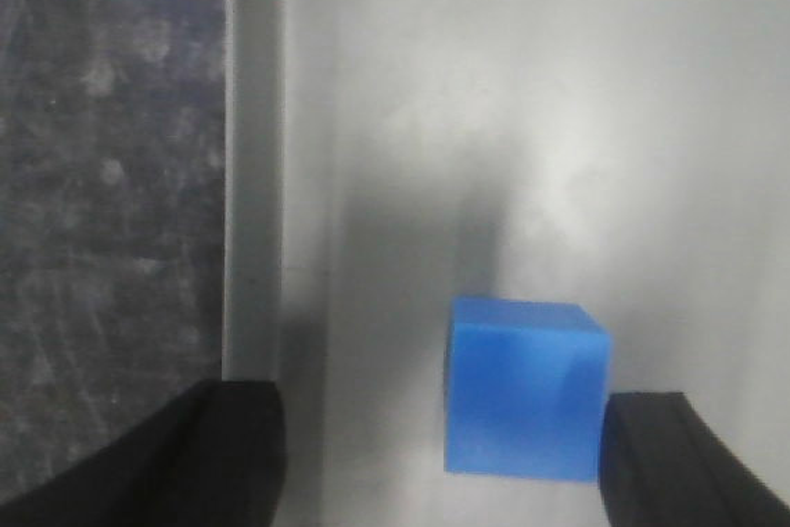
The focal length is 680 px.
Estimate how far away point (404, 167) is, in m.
0.17
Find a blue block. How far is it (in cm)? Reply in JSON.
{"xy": [527, 387], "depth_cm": 14.6}
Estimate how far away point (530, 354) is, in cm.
14.5
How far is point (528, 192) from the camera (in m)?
0.18
